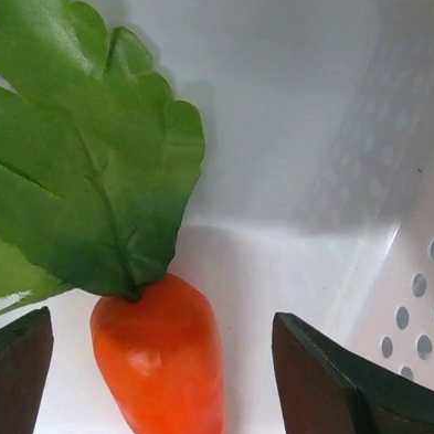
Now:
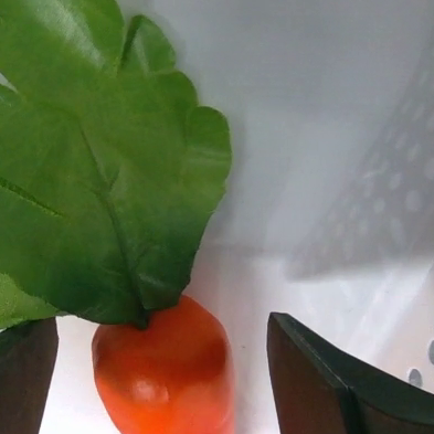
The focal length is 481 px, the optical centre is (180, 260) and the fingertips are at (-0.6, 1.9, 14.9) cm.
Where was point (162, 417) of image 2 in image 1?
[155, 385]
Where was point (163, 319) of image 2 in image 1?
[153, 293]
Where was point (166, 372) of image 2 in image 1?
[157, 342]
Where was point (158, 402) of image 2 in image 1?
[151, 370]
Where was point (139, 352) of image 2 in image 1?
[132, 322]
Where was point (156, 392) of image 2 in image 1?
[149, 360]
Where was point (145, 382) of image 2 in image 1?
[138, 350]
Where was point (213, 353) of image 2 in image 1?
[200, 327]
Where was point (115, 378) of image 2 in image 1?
[111, 346]
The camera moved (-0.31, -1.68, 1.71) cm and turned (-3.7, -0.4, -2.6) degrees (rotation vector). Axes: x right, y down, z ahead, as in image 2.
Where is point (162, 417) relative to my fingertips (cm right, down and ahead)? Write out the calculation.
In image 1: (155, 385)
Lens distortion: small
With the camera's turn undone = (155, 385) rotated by (3.7, 0.4, 2.6) degrees = (154, 351)
Parallax in y = 351 - 417 = -66 px
Pixels from centre = 351 - 260 = 91 px
Depth = (focal length · move down - pixels from centre · move ahead) / parallax = (481 · (-1.68) - 91 · 1.71) / (-66) = (-808.08 - 155.61) / (-66) = -963.69 / (-66) = 14.6 cm
Right of the camera = (x - centre x) · depth / focal length = (162 - 180) · 14.6 / 481 = -0.5 cm
Down from the camera = (y - centre y) · depth / focal length = (417 - 260) · 14.6 / 481 = 4.8 cm
From the fingertips = (right, down, depth) - fingertips = (-0.5, 4.8, 14.6) - (-0.6, 1.9, 14.9) = (0.1, 2.9, -0.3) cm
Between the fingers? maybe
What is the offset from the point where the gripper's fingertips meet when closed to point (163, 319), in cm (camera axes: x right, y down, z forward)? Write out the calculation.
In image 1: (153, 293)
Lens distortion: small
With the camera's turn undone = (153, 293) rotated by (3.7, 0.4, 2.6) degrees = (156, 261)
Parallax in y = 261 - 319 = -58 px
Pixels from centre = 261 - 260 = 1 px
Depth = (focal length · move down - pixels from centre · move ahead) / parallax = (481 · (-1.68) - 1 · 1.71) / (-58) = (-808.08 - 1.71) / (-58) = -809.79 / (-58) = 14.0 cm
Right of the camera = (x - centre x) · depth / focal length = (163 - 180) · 14.0 / 481 = -0.5 cm
Down from the camera = (y - centre y) · depth / focal length = (319 - 260) · 14.0 / 481 = 1.7 cm
From the fingertips = (right, down, depth) - fingertips = (-0.5, 1.7, 14.0) - (-0.6, 1.9, 14.9) = (0.1, -0.2, -0.9) cm
Between the fingers? yes
